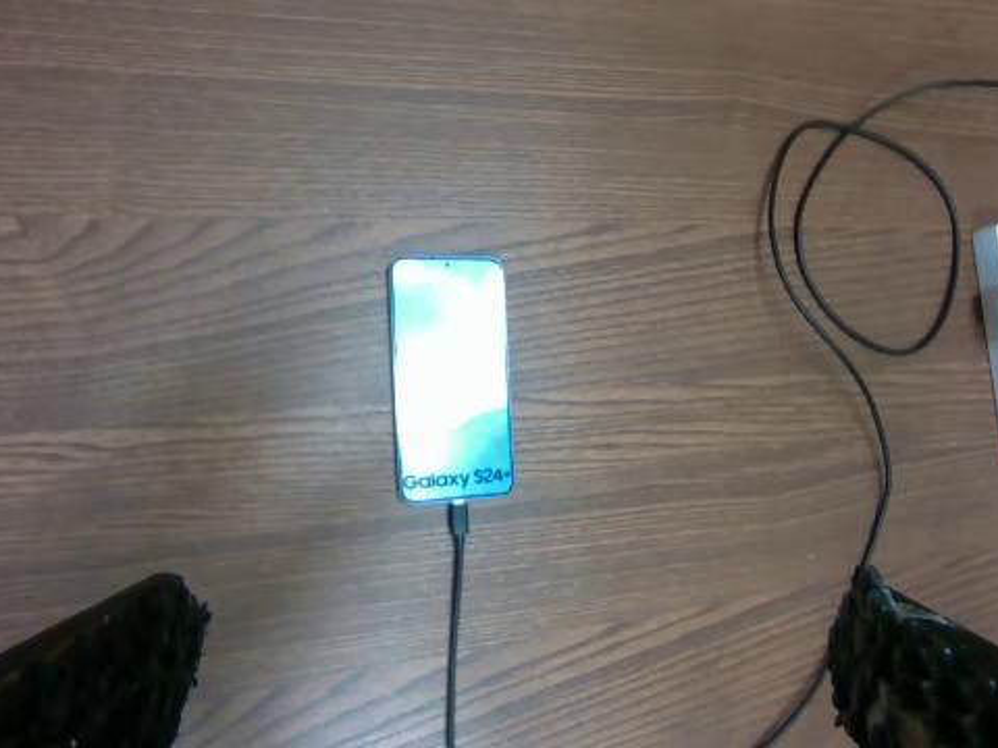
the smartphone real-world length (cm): 15.9
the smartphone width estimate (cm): 7.5
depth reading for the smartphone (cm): 44.6
